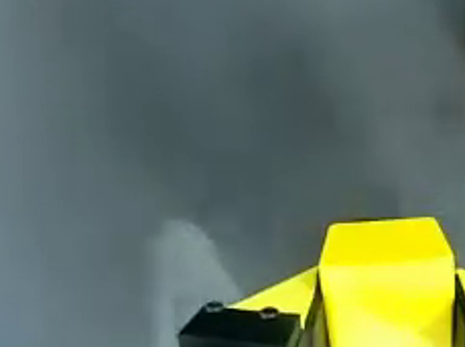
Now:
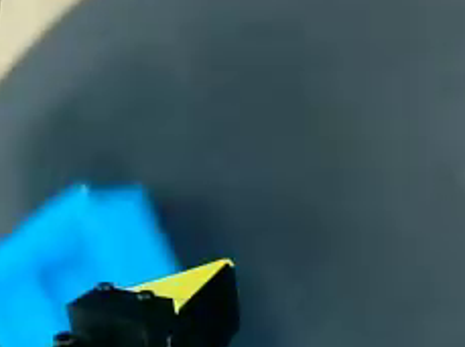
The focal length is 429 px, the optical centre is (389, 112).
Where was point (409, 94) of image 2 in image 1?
[37, 243]
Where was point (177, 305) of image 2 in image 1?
on the gripper
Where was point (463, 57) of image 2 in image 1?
[101, 189]
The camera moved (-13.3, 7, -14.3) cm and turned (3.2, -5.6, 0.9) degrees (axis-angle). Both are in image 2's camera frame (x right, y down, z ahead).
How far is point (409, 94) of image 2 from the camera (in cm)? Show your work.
Same point in image 1: (37, 243)
Lens distortion: too large to triangulate
Depth by eye ≈ 26.9 cm
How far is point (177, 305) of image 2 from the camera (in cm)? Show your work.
Same point in image 1: it moves with the camera, so can't triangulate
Depth by eye ≈ 7.6 cm
